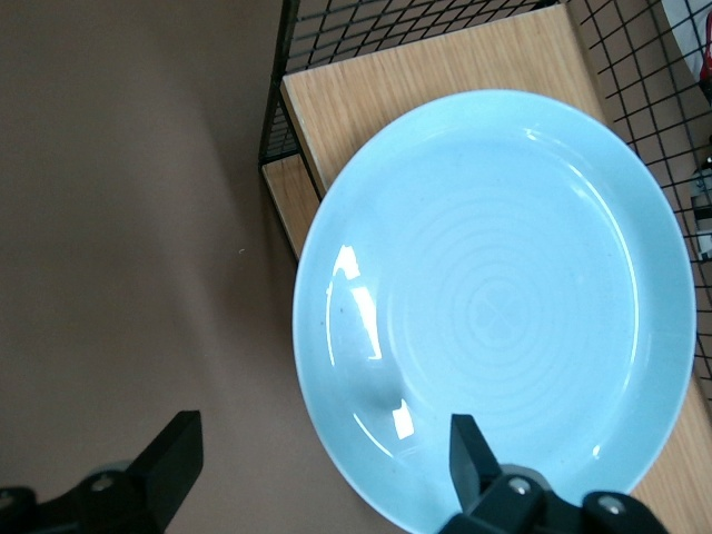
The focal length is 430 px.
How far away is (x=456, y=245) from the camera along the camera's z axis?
18.0 centimetres

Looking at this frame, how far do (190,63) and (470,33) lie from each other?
22.1 cm

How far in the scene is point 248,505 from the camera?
315 millimetres

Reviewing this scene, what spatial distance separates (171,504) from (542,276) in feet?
0.536

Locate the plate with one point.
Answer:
[495,306]

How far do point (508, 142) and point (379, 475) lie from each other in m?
0.144

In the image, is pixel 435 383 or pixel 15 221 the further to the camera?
pixel 15 221

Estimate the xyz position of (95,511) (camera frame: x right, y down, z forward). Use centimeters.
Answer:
(-6.0, 5.5, 9.7)

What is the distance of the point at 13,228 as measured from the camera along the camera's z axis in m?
0.285

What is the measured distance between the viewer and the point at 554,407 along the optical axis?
189mm

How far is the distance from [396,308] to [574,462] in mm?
108

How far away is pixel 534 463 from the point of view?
18.6cm

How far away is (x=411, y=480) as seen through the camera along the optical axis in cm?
17.0

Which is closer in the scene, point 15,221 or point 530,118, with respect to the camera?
point 530,118

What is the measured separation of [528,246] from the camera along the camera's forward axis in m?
0.187

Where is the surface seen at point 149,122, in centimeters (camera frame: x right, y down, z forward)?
(-15.2, -10.6, 31.1)

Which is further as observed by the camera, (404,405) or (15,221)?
(15,221)

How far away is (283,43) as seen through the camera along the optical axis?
15.6 centimetres
